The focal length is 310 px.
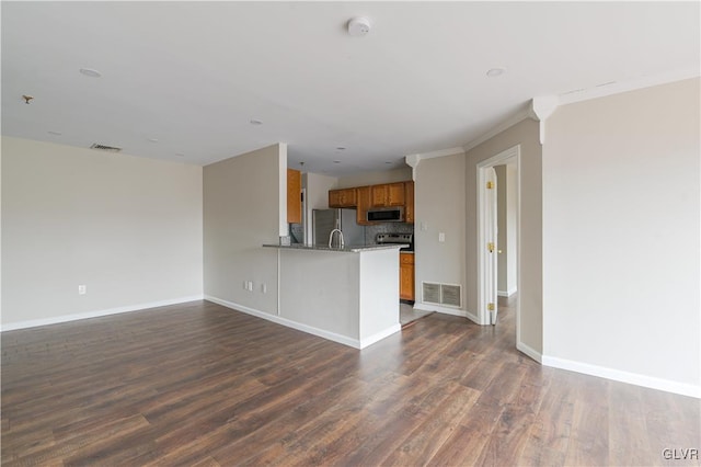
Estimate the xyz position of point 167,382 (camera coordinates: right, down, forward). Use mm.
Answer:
(-1582, 1279, 2633)

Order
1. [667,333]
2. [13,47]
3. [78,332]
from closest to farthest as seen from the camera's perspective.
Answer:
1. [13,47]
2. [667,333]
3. [78,332]

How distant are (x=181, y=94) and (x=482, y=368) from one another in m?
3.70

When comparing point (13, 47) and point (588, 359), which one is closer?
point (13, 47)

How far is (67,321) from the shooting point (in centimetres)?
436

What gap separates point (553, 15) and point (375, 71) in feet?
3.71

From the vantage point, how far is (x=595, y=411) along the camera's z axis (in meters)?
2.16

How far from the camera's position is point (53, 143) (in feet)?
13.9

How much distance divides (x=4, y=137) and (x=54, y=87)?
95.5 inches

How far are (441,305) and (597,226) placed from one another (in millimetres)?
2497

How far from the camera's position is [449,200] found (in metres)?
4.65

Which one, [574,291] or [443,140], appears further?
[443,140]

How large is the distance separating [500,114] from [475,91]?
2.30 feet

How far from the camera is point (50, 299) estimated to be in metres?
4.28

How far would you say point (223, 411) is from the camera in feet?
7.21

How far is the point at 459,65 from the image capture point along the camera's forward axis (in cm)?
225

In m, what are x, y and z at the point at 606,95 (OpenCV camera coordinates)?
(2.21, -1.19, 2.63)

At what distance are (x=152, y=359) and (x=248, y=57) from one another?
9.80ft

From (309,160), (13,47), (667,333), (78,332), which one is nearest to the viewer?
(13,47)

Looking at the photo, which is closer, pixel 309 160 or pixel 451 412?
pixel 451 412

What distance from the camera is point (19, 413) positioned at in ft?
7.11

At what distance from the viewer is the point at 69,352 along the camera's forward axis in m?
3.28

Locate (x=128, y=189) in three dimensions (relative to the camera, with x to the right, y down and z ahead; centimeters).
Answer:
(-359, -72, 495)
